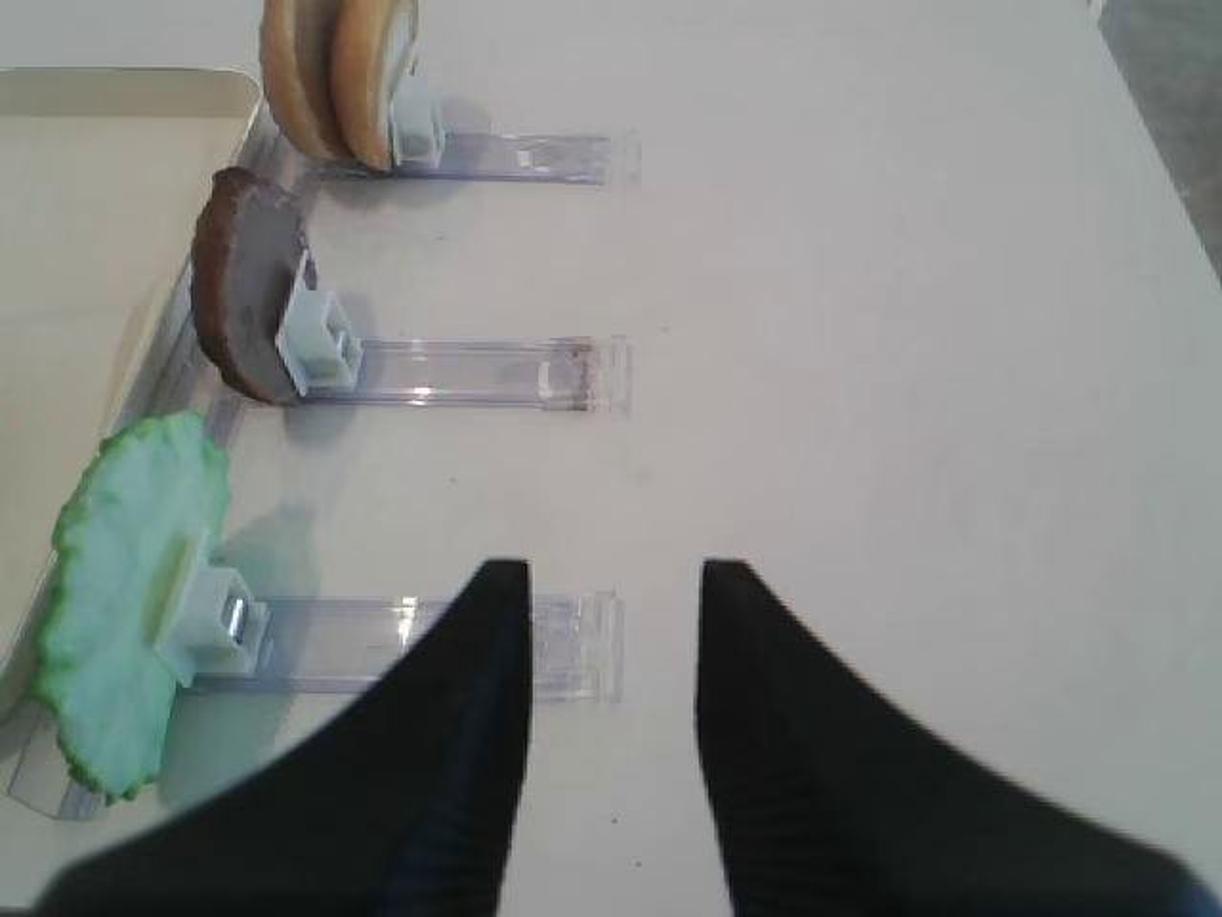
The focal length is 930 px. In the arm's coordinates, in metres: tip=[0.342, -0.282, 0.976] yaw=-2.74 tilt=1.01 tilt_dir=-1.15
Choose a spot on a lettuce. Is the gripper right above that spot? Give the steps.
Lettuce: at (125, 602)
Going straight down, the gripper lands at: (631, 906)
Offset right in the image ≈ -0.144 m
Offset up in the image ≈ 0.069 m
Image right, in the arm's axes = (cos(yaw), sin(yaw)) = (cos(-2.74), sin(-2.74)) = (-0.920, -0.391)
Image up, in the arm's axes = (-sin(yaw), cos(yaw)) = (0.391, -0.920)
Move = offset right × image right + offset up × image up = -0.144 × (-0.920, -0.391) + 0.069 × (0.391, -0.920) = (0.159, -0.007) m
New position = tip + move = (0.342, -0.282) + (0.159, -0.007) = (0.501, -0.289) m
Length of the move = √(0.159² + (-0.007)²) = 0.159 m
Lined up (within 0.02 m)? 0.159 ≥ 0.02, so no
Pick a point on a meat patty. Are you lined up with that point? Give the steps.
Meat patty: at (245, 287)
Going straight down, the gripper lands at: (631, 906)
Offset right in the image ≈ -0.137 m
Offset up in the image ≈ 0.192 m
Image right, in the arm's axes = (cos(yaw), sin(yaw)) = (cos(-2.74), sin(-2.74)) = (-0.920, -0.391)
Image up, in the arm's axes = (-sin(yaw), cos(yaw)) = (0.391, -0.920)
Move = offset right × image right + offset up × image up = -0.137 × (-0.920, -0.391) + 0.192 × (0.391, -0.920) = (0.201, -0.123) m
New position = tip + move = (0.342, -0.282) + (0.201, -0.123) = (0.543, -0.405) m
Length of the move = √(0.201² + (-0.123)²) = 0.236 m
Lined up (within 0.02 m)? 0.236 ≥ 0.02, so no
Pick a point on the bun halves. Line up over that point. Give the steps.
Bun halves: at (340, 79)
Going straight down, the gripper lands at: (631, 906)
Offset right in the image ≈ -0.126 m
Offset up in the image ≈ 0.326 m
Image right, in the arm's axes = (cos(yaw), sin(yaw)) = (cos(-2.74), sin(-2.74)) = (-0.920, -0.391)
Image up, in the arm's axes = (-sin(yaw), cos(yaw)) = (0.391, -0.920)
Move = offset right × image right + offset up × image up = -0.126 × (-0.920, -0.391) + 0.326 × (0.391, -0.920) = (0.243, -0.251) m
New position = tip + move = (0.342, -0.282) + (0.243, -0.251) = (0.585, -0.533) m
Length of the move = √(0.243² + (-0.251)²) = 0.349 m
Already lined up (within 0.02 m)? 0.349 ≥ 0.02, so no
